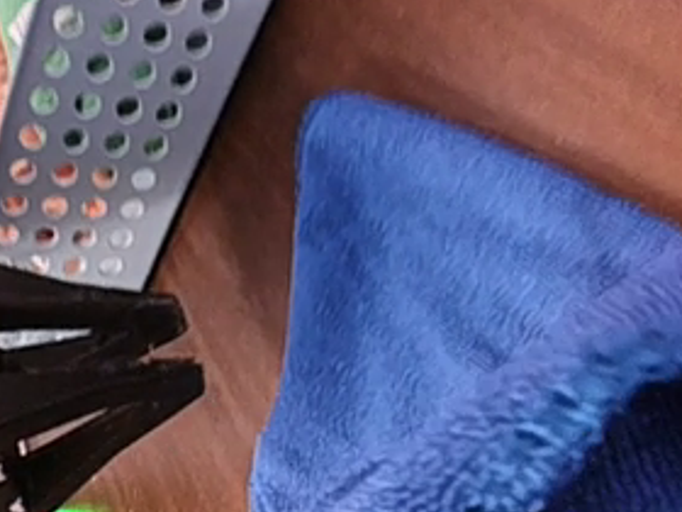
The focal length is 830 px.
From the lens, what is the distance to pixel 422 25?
0.212m

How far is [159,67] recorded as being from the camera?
0.269 meters

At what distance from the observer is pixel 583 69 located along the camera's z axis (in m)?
0.168

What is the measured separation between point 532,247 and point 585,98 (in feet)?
0.109

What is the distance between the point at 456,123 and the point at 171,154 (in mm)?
135

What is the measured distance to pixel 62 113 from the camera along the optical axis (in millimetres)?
263

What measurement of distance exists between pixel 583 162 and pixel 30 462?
16.2 cm

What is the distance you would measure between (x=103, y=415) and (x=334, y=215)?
0.085 m

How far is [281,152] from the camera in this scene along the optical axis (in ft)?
0.872

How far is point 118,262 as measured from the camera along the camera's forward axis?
1.068ft

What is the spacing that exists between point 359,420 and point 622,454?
0.286 ft

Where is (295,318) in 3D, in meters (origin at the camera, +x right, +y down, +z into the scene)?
(-0.013, 0.018, 0.234)

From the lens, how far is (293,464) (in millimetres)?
229

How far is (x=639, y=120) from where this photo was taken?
15.6 cm

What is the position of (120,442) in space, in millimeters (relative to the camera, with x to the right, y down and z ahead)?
(-62, 53, 225)

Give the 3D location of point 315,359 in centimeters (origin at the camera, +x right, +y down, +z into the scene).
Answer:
(-0.7, 2.9, 22.8)

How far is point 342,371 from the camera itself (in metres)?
0.221

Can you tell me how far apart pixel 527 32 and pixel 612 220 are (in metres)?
0.053
